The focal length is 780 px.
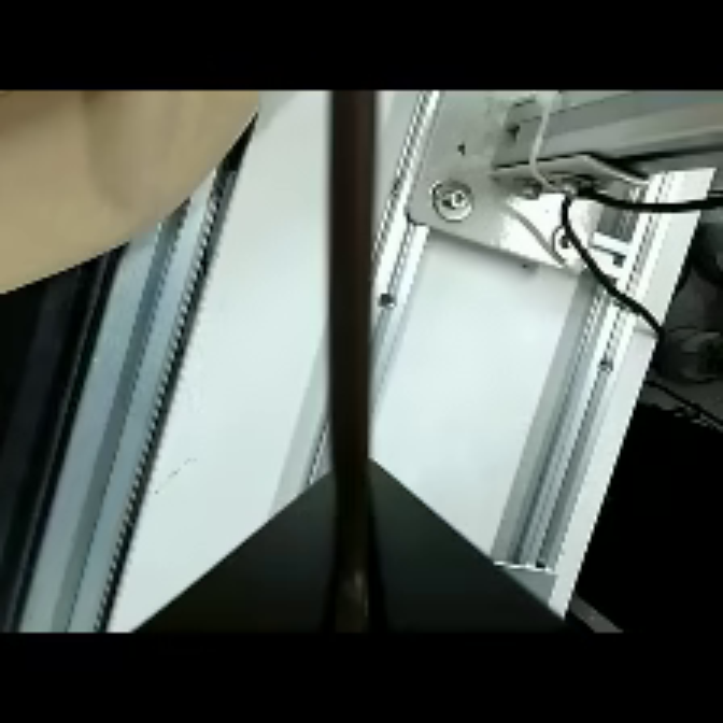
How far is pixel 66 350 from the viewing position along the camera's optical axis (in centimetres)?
35.7

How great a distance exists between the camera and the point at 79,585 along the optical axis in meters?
0.38

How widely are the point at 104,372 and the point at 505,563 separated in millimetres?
239

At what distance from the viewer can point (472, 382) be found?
16.20 inches

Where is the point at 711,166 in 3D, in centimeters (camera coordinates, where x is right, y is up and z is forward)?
(12.7, 7.0, 26.3)

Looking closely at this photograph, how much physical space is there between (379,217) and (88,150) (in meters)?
0.14

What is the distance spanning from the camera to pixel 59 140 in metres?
0.33

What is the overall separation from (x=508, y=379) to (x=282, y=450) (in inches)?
5.03

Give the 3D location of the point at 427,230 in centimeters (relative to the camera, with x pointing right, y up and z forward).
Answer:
(4.4, 6.9, 37.5)

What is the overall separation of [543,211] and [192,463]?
21.2cm

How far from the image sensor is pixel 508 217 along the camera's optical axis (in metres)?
0.38

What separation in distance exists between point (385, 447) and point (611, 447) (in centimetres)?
13.9

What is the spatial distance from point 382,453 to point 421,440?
2.2 centimetres

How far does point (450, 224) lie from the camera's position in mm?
370

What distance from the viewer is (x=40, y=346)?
35.4cm

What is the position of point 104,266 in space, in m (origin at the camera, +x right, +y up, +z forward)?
(-0.106, 0.049, 0.356)

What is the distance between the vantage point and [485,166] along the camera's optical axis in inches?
14.52

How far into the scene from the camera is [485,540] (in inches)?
17.03
